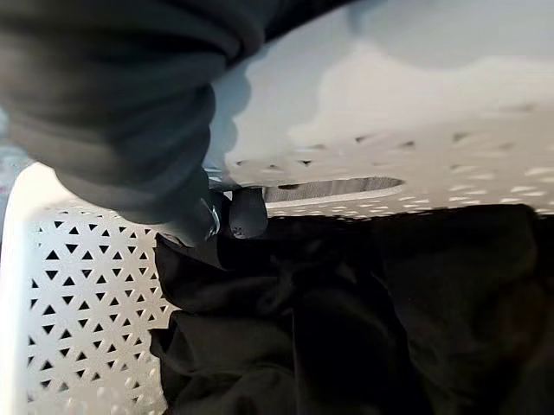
pixel (412,284) camera range (inches):
6.4
pixel (427,316) camera range (inches):
6.0
pixel (24,220) camera depth (inches):
5.6
viewer distance to pixel (298,370) (inches):
6.0
